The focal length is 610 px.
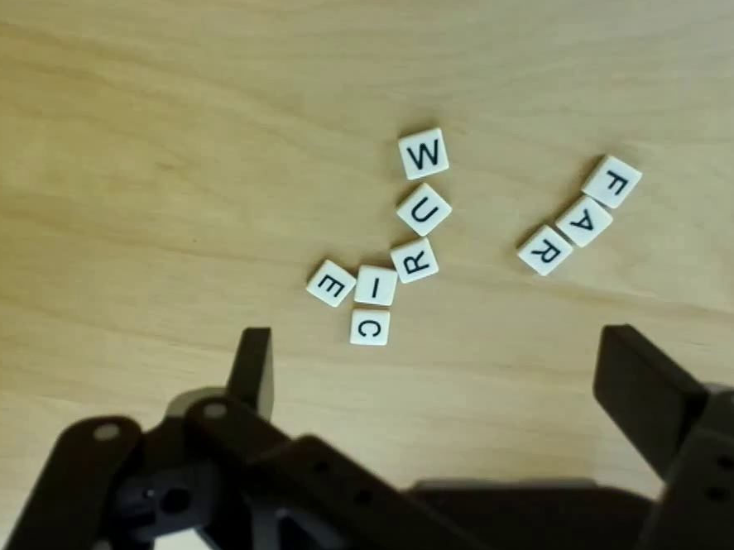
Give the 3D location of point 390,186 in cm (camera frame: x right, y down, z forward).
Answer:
(1.0, -4.0, 27.4)

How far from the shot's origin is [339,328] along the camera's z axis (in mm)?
307

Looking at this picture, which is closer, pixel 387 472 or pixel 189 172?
pixel 189 172

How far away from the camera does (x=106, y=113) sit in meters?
0.25

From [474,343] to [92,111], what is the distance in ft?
0.69

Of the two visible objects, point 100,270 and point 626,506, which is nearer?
point 626,506

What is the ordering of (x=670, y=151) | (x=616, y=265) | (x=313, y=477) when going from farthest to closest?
(x=616, y=265)
(x=670, y=151)
(x=313, y=477)

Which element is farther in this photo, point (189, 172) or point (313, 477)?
point (189, 172)

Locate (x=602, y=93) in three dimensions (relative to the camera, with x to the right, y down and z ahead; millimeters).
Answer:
(98, -76, 261)

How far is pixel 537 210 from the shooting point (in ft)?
0.93

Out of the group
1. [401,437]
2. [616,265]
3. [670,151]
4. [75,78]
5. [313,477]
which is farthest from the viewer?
[401,437]

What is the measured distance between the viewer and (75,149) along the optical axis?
0.26m

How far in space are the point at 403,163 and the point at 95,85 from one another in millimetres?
134

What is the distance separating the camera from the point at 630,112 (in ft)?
0.87

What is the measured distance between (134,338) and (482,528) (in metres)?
0.25

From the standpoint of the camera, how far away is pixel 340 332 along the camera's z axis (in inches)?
12.10

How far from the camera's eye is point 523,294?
11.95 inches

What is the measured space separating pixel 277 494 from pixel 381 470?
0.908ft

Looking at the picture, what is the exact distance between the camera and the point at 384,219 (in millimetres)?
281

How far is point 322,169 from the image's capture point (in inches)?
10.59

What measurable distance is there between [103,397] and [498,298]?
8.40 inches

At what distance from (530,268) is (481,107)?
0.08m

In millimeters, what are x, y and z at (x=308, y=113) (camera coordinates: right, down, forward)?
(-25, -69, 257)
